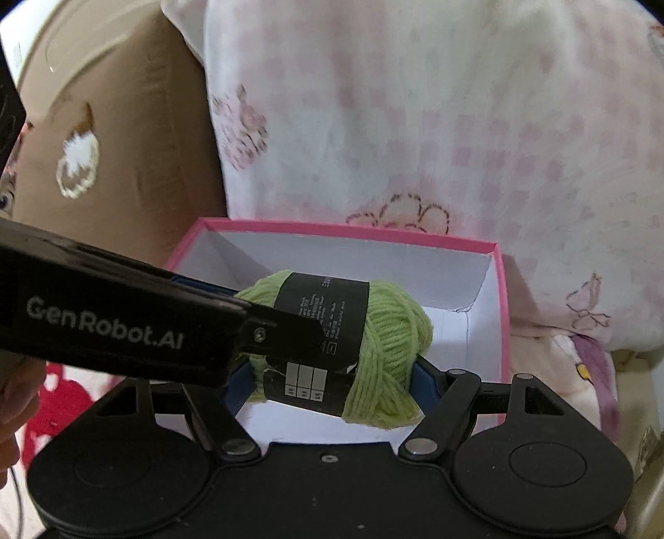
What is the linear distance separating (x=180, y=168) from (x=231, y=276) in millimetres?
142

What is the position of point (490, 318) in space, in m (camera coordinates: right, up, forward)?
(0.129, -0.024, 0.223)

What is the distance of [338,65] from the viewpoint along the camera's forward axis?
0.598ft

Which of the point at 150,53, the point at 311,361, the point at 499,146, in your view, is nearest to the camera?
the point at 311,361

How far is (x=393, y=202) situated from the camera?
247 mm

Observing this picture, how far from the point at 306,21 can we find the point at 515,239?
0.241m

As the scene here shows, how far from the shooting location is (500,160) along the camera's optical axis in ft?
0.636

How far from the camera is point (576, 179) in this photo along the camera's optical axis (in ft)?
0.569

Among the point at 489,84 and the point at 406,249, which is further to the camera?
the point at 406,249

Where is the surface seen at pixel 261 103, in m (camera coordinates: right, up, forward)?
(-0.054, 0.149, 0.214)

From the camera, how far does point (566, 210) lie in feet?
0.631

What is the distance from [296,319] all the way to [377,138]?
0.169 m

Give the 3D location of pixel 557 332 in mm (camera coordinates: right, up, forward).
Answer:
(246, -48, 266)

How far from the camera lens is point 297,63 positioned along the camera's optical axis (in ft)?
0.611

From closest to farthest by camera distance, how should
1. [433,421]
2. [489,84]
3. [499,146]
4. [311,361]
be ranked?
1. [433,421]
2. [311,361]
3. [489,84]
4. [499,146]

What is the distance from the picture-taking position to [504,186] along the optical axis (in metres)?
0.206

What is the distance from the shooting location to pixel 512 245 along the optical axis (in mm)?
233

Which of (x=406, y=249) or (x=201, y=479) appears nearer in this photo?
(x=201, y=479)

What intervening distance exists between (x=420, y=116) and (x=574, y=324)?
0.831 feet

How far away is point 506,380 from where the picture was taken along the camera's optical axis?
168 mm

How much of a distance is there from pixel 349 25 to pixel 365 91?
54mm

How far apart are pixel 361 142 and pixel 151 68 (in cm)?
23.9
